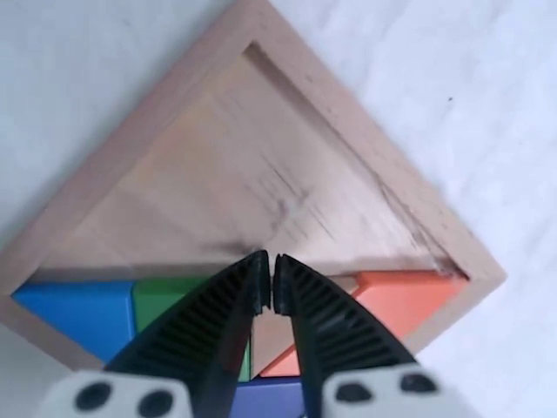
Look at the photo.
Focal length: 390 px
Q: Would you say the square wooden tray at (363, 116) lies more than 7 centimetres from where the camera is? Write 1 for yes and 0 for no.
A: 1
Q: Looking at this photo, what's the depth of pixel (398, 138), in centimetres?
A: About 11.7 centimetres.
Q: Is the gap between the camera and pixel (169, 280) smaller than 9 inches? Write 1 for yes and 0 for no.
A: 1
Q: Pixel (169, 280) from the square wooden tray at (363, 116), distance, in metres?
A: The distance is about 0.074 metres.
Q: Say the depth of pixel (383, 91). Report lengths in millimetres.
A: 112 millimetres from the camera.
